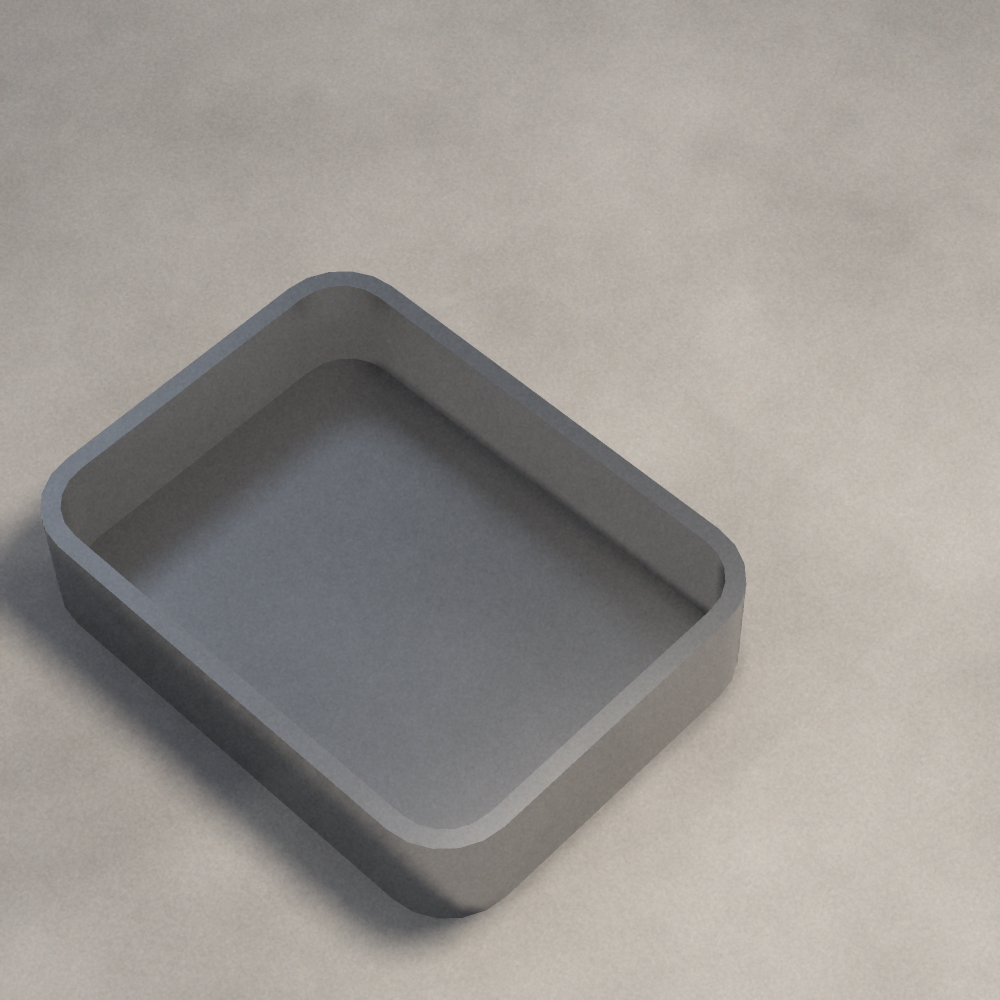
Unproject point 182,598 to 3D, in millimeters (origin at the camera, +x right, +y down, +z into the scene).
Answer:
(-65, 20, 551)

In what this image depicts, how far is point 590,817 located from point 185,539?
0.105 m

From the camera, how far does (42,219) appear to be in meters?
0.617

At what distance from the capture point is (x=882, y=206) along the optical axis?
2.021 feet

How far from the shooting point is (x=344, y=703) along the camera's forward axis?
21.09 inches

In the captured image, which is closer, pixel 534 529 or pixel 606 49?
pixel 534 529

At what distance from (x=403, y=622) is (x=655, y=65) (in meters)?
0.170

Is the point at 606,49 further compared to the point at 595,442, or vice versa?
the point at 606,49

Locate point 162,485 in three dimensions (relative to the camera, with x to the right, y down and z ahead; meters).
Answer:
(-0.071, -0.003, 0.567)

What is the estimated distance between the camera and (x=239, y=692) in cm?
50.9

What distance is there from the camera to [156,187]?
2.041 feet

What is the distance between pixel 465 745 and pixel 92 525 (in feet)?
0.302

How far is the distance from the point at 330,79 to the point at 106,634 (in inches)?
6.55

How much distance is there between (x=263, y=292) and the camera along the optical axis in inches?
23.74

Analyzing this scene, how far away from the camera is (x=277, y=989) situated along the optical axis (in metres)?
0.503

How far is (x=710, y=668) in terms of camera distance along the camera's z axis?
1.725 feet

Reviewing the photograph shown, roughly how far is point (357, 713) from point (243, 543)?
48 mm

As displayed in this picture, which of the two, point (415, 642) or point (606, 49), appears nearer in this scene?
point (415, 642)

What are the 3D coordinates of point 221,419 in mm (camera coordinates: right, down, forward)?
(-59, -17, 570)

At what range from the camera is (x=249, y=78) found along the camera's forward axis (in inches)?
25.29

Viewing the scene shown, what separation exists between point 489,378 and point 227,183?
104 mm
